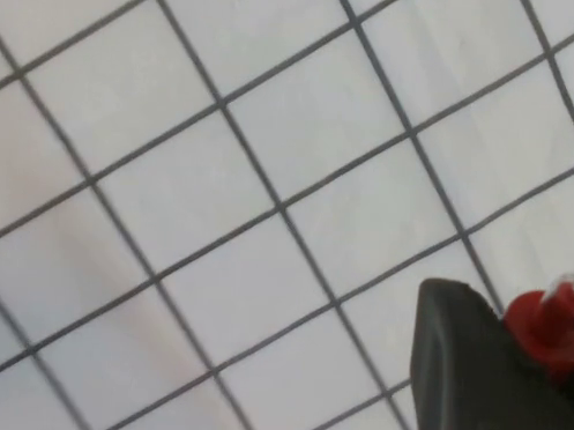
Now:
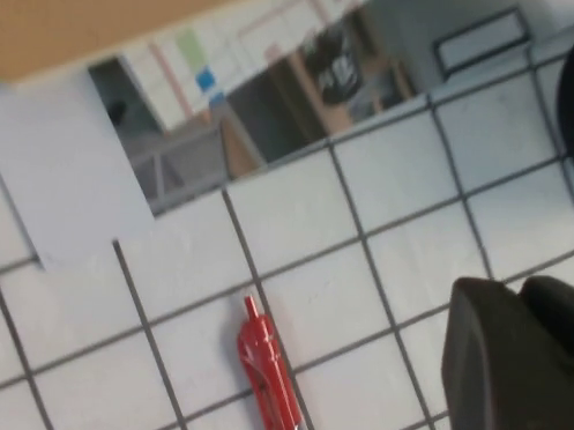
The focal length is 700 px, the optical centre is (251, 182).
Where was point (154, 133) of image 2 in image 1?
out of view
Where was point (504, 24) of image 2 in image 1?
out of view
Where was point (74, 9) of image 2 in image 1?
out of view
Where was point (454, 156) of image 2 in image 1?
out of view
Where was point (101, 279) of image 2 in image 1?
out of view
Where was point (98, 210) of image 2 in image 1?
out of view
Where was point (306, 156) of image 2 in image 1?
out of view
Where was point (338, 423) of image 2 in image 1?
[299, 172]
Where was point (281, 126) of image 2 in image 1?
out of view
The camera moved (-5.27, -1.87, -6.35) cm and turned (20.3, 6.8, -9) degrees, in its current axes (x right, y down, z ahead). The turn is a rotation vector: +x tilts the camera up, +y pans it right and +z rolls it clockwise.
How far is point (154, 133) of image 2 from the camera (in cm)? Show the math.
In image 1: out of view, so can't triangulate
Depth by eye ≈ 27.5 cm
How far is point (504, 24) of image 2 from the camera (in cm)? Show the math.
In image 1: out of view, so can't triangulate
Depth by eye ≈ 29.4 cm
